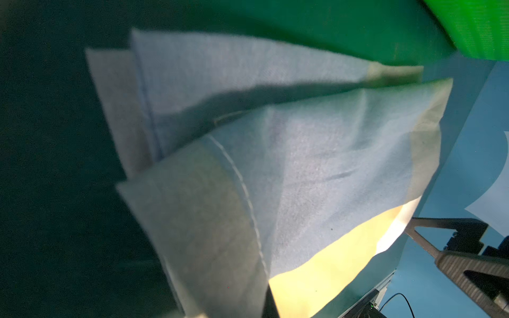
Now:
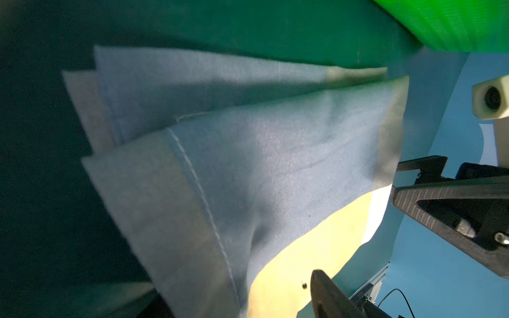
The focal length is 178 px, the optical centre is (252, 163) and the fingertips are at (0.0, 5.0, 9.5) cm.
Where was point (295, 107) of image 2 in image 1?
[334, 108]
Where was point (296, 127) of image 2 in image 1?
[330, 131]
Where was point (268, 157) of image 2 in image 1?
[295, 161]
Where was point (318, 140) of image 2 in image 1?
[350, 146]
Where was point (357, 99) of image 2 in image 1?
[396, 102]
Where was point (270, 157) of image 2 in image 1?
[297, 161]
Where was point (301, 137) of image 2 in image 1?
[334, 142]
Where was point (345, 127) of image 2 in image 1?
[380, 133]
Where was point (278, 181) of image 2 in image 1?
[304, 190]
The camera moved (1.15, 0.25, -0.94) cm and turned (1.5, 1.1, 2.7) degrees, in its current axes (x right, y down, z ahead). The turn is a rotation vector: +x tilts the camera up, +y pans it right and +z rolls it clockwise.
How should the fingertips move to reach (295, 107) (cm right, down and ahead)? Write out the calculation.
Same point in image 1: (334, 108)
Lens distortion: small
Corrected for the turn = (334, 108) rotated by (-1.5, -1.1, -2.7) degrees = (327, 110)
Disparity in x = 327 − 295 = 32 px
Pixels from centre = 327 − 252 = 75 px
Depth = (focal length × move right − pixels from centre × move ahead) / disparity = (178 × 1.15 − 75 × (-0.94)) / 32 = (204.7 − (-70.5)) / 32 = 275.2 / 32 = 8.6 cm
Right of the camera ≈ 2.1 cm
Down from the camera ≈ -2.5 cm
Offset = (right, down, depth) − fingertips = (2.1, -2.5, 8.6) − (0.0, 5.0, 9.5) = (2.1, -7.5, -0.9) cm
Is that point where the fingertips would close? no
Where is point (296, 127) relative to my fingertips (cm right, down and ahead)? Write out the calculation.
Same point in image 1: (330, 131)
Lens distortion: small
Corrected for the turn = (330, 131) rotated by (-1.5, -1.1, -2.7) degrees = (324, 133)
Disparity in x = 324 − 296 = 28 px
Pixels from centre = 324 − 252 = 72 px
Depth = (focal length × move right − pixels from centre × move ahead) / disparity = (178 × 1.15 − 72 × (-0.94)) / 28 = (204.7 − (-67.68)) / 28 = 272.38 / 28 = 9.7 cm
Right of the camera ≈ 2.4 cm
Down from the camera ≈ -1.8 cm
Offset = (right, down, depth) − fingertips = (2.4, -1.8, 9.7) − (0.0, 5.0, 9.5) = (2.4, -6.8, 0.2) cm
Is that point where the fingertips would close? no
